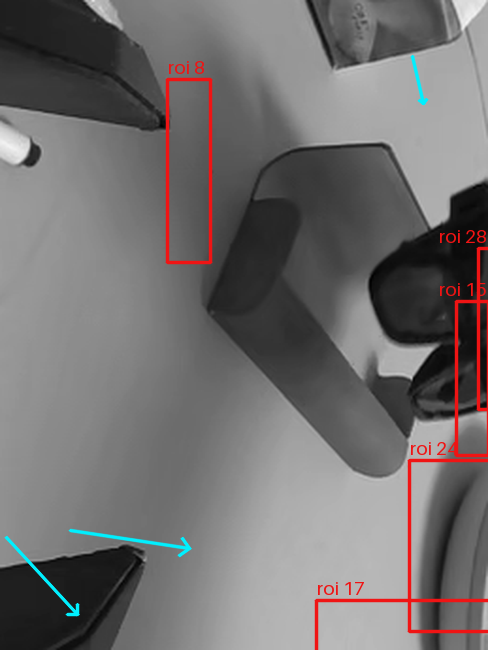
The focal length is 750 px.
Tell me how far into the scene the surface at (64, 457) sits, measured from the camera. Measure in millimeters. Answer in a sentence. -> The surface at (64, 457) sits 240 mm from the camera.
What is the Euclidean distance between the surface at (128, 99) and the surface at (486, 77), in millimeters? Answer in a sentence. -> The vector from the surface at (128, 99) to the surface at (486, 77) has a length of 540 mm.
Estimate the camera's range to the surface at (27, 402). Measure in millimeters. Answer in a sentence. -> The z-distance from the camera to the surface at (27, 402) is 227 mm.
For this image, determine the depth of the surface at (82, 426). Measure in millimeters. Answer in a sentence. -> In this image, the depth of the surface at (82, 426) is roughly 246 mm.
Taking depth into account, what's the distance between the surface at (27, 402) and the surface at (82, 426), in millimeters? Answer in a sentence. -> A string stretched from the surface at (27, 402) to the surface at (82, 426) would measure 25 mm.
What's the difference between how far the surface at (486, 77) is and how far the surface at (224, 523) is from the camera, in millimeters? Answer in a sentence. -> The range offset of the surface at (486, 77) beyond the surface at (224, 523) is 268 mm.
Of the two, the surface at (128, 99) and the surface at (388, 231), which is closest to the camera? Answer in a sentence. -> Of the surface at (128, 99) and the surface at (388, 231), the one in front from the camera's view is the surface at (128, 99).
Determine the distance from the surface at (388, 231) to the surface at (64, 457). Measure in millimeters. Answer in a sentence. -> The real-world distance between the surface at (388, 231) and the surface at (64, 457) is approximately 187 mm.
